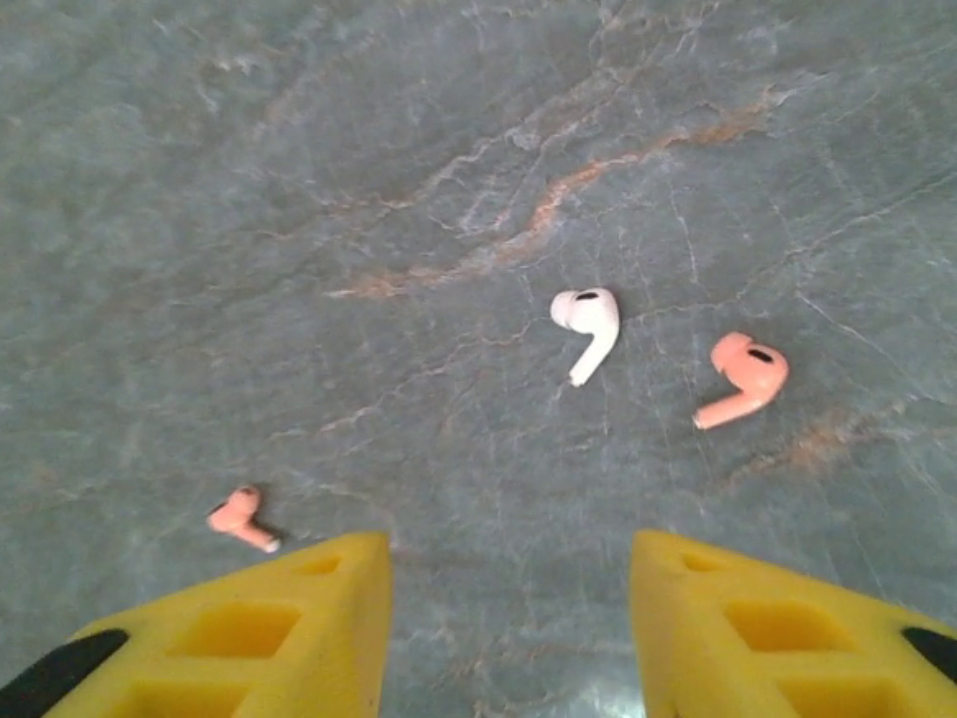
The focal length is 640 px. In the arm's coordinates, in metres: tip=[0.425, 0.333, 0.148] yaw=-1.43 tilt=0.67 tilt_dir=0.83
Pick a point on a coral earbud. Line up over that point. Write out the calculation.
Coral earbud: pixel (737, 375)
Spot straight below the gripper: (682, 445)
Offset right in the picture ≈ 0.018 m
Offset up in the picture ≈ 0.023 m
Picture right, in the arm's axes = (cos(yaw), sin(yaw)) = (cos(-1.43), sin(-1.43)) = (0.140, -0.990)
Picture up, in the arm's axes = (-sin(yaw), cos(yaw)) = (0.990, 0.140)
Move = offset right × picture right + offset up × picture up = 0.018 × (0.140, -0.990) + 0.023 × (0.990, 0.140) = (0.025, -0.015) m
Target = tip + move = (0.425, 0.333) + (0.025, -0.015) = (0.450, 0.318) m
Distance to move = √(0.025² + (-0.015)²) = 0.029 m
Lined up to begin with (within 0.02 m)? 0.029 ≥ 0.02, so no
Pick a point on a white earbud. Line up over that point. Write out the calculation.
White earbud: pixel (585, 324)
Spot straight below the gripper: (682, 445)
Offset right in the picture ≈ -0.029 m
Offset up in the picture ≈ 0.038 m
Picture right, in the arm's axes = (cos(yaw), sin(yaw)) = (cos(-1.43), sin(-1.43)) = (0.140, -0.990)
Picture up, in the arm's axes = (-sin(yaw), cos(yaw)) = (0.990, 0.140)
Move = offset right × picture right + offset up × picture up = -0.029 × (0.140, -0.990) + 0.038 × (0.990, 0.140) = (0.034, 0.034) m
Target = tip + move = (0.425, 0.333) + (0.034, 0.034) = (0.459, 0.367) m
Distance to move = √(0.034² + 0.034²) = 0.048 m
Lined up to begin with (within 0.02 m)? 0.048 ≥ 0.02, so no
